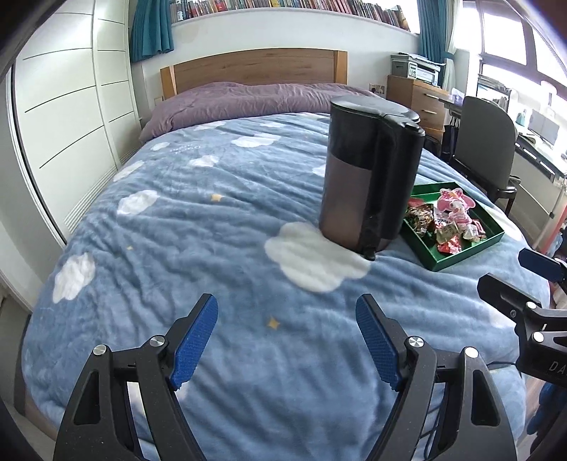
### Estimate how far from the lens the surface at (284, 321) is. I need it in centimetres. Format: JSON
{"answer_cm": 26.9}

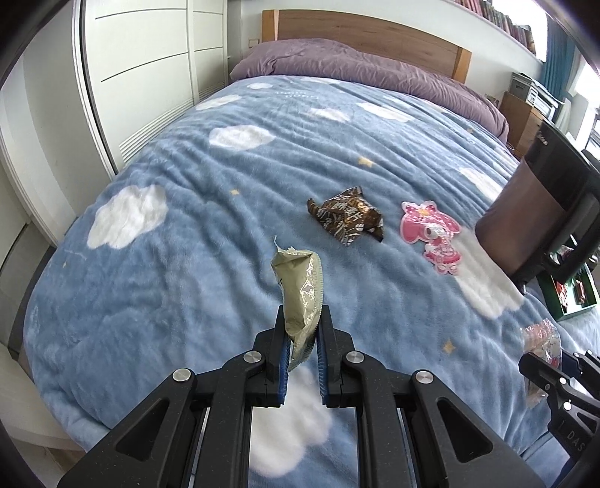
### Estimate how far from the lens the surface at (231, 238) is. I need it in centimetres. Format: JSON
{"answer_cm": 26.1}

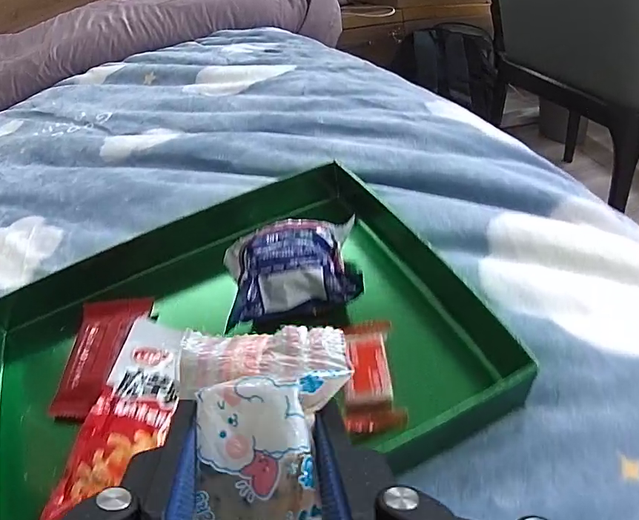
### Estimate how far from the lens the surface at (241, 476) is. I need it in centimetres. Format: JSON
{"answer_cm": 10.1}

